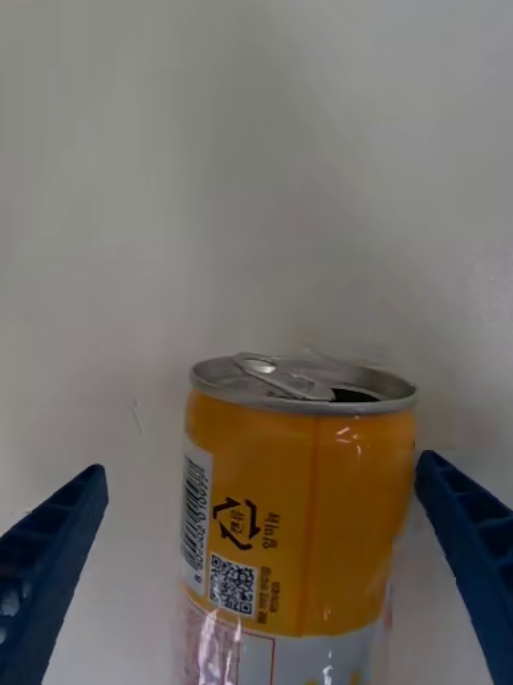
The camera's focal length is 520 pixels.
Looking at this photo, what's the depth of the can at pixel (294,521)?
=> Maybe 97 millimeters.
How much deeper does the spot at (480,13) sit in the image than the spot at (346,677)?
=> About 21 millimeters further away.
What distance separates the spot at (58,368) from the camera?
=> About 166 millimeters from the camera.
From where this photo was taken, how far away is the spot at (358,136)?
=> 136 millimeters, roughly.
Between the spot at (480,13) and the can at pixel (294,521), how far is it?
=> I get 128 millimeters.
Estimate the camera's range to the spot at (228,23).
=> Approximately 141 millimeters.
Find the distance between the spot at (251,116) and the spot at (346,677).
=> 136 millimeters
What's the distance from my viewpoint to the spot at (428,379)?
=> That's 138 millimeters.
